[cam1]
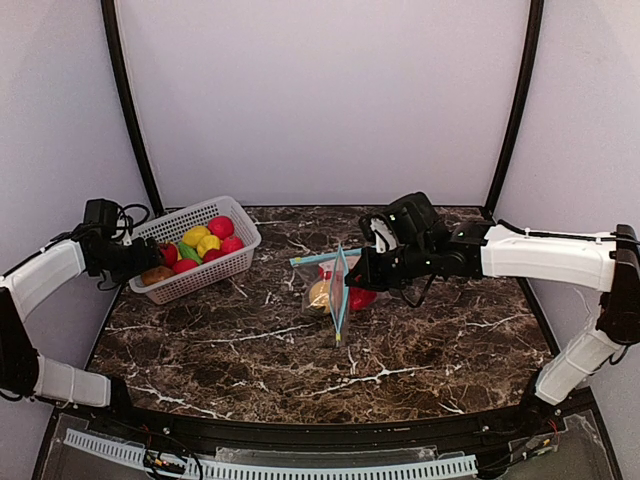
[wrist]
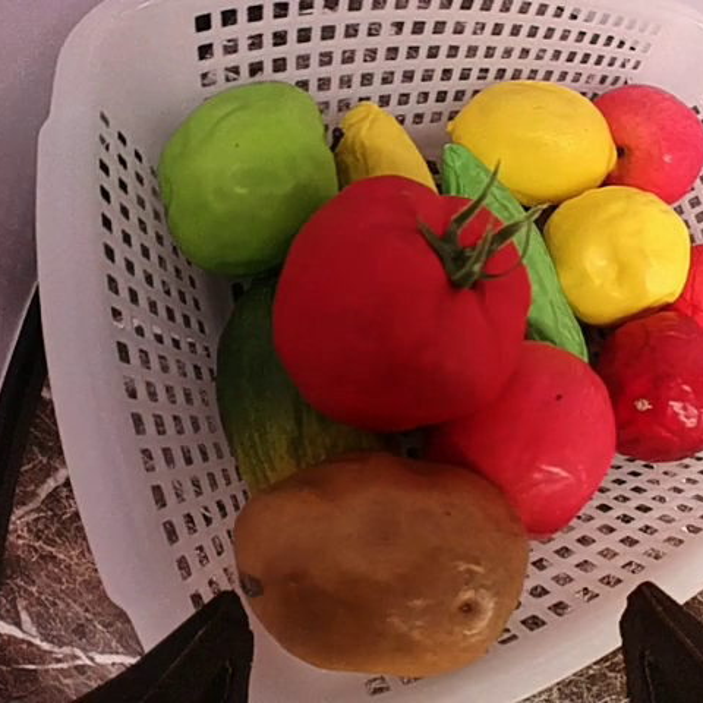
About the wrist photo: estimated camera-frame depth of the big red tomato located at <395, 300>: 119mm
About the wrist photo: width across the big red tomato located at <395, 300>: 72mm
